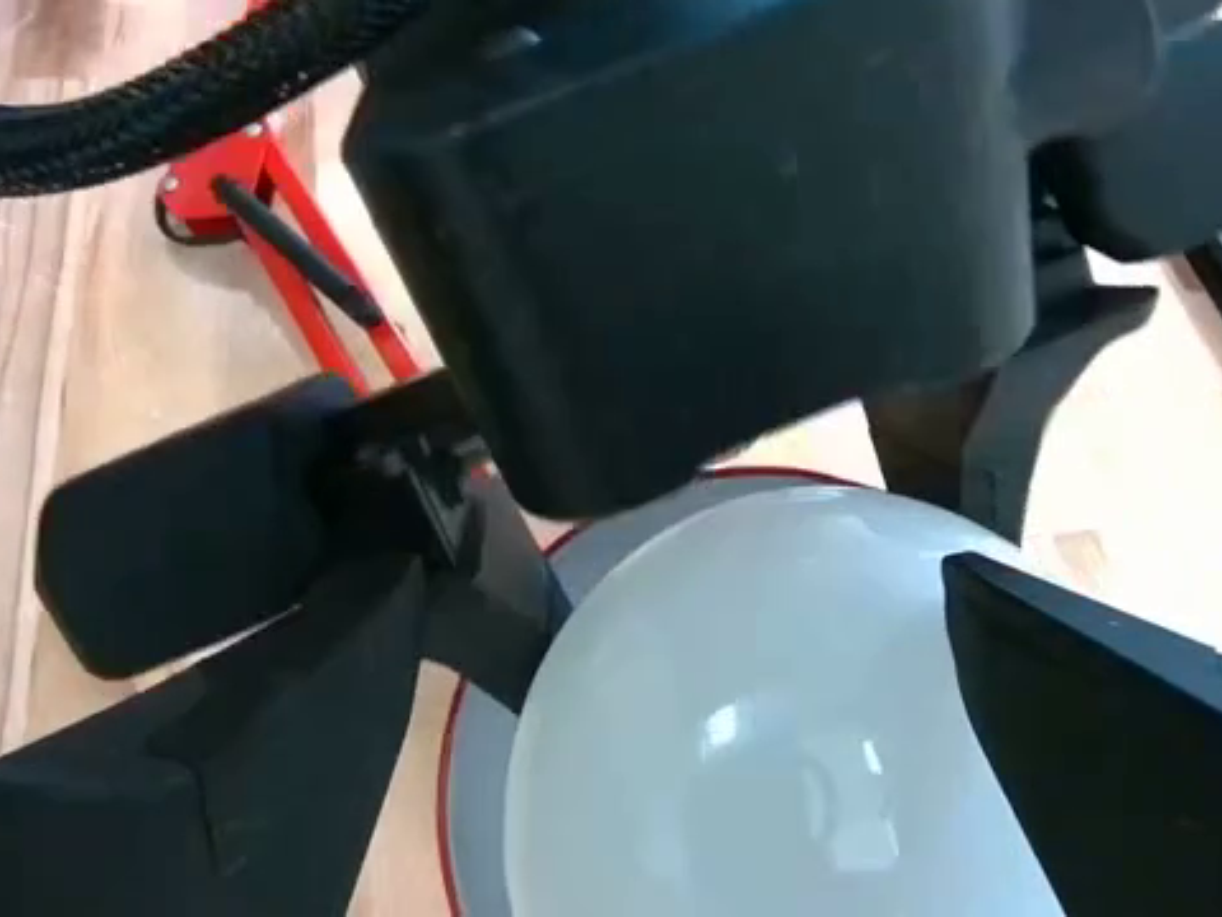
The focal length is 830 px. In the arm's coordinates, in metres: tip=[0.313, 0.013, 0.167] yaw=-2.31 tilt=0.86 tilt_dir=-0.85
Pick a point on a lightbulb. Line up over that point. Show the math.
Lightbulb: at (762, 689)
Going straight down, the gripper lands at: (712, 598)
Error right in the image ≈ 0.010 m
Error up in the image ≈ -0.007 m
Image right, in the arm's axes = (cos(yaw), sin(yaw)) = (cos(-2.31), sin(-2.31)) = (-0.674, -0.739)
Image up, in the arm's axes = (-sin(yaw), cos(yaw)) = (0.739, -0.674)
Move = error right * image right + error up * image up = 0.010 * (-0.674, -0.739) + (-0.007) * (0.739, -0.674) = (-0.012, -0.003) m
Target = tip + move = (0.313, 0.013) + (-0.012, -0.003) = (0.301, 0.010) m
Distance to move = sqrt((-0.012)^2 + (-0.003)^2) = 0.012 m
Already lined up (within 0.02 m)? 0.012 < 0.02, so yes
